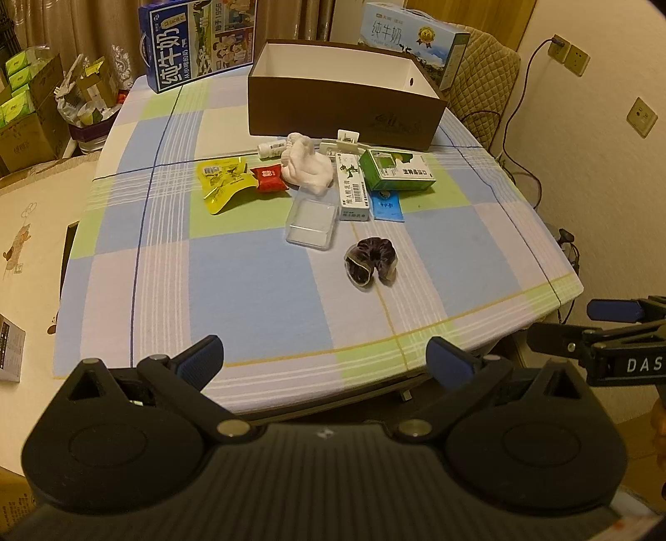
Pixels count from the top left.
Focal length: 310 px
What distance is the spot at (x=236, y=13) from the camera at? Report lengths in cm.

54.3 cm

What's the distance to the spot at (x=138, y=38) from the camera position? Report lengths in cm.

110.5 cm

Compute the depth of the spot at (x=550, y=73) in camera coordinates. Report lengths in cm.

69.7 cm

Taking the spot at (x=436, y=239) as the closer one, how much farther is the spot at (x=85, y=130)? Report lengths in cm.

43.8 cm

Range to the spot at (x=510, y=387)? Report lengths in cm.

7.5 cm

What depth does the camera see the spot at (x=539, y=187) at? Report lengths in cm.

90.1 cm

